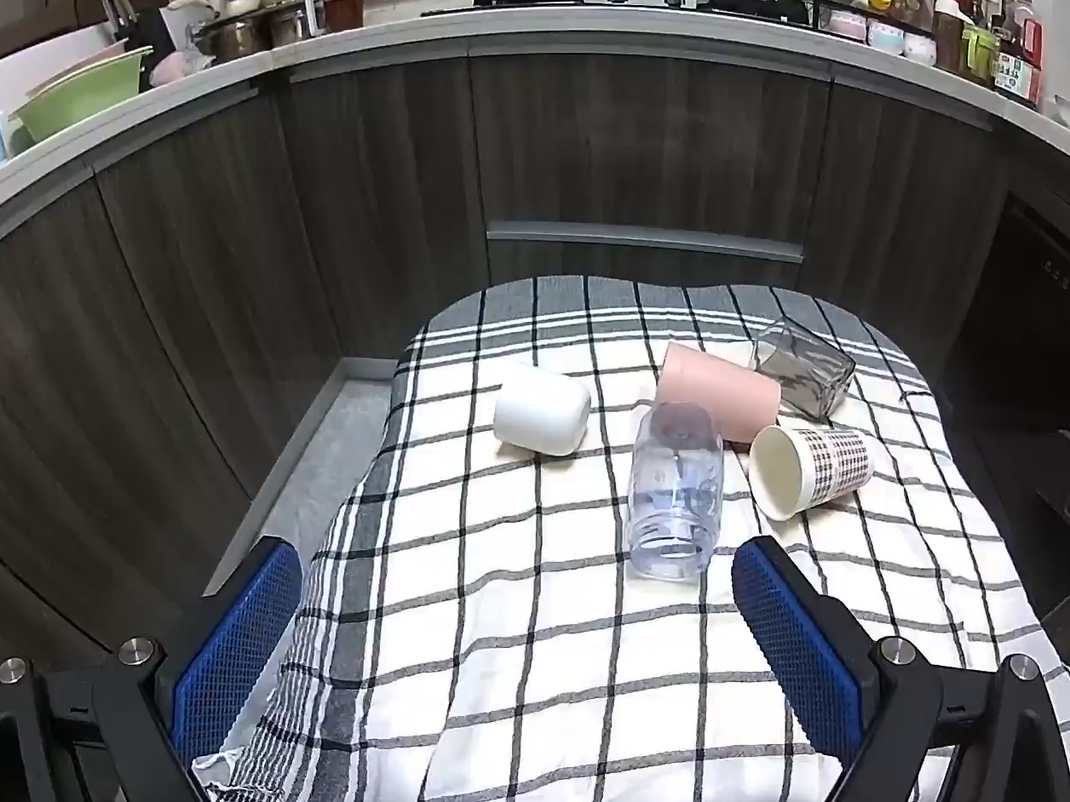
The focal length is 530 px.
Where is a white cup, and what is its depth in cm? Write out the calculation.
Location: (542, 409)
Edges: (495, 398), (588, 422)
Span in pixels = sqrt((588 - 495)^2 + (422 - 398)^2) = 96 px
Actual span: about 7.5 cm
Depth = focal length * actual span / span in pixels = 530 * 7.5 / 96 = 41.4 cm
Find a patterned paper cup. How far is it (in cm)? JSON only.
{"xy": [813, 471], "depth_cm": 33.3}
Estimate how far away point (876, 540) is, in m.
0.34
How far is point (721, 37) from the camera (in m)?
0.61
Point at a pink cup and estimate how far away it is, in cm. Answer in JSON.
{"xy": [719, 390], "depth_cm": 40.4}
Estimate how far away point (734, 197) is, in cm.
80.1
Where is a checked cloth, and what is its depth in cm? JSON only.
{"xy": [574, 667], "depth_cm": 30.1}
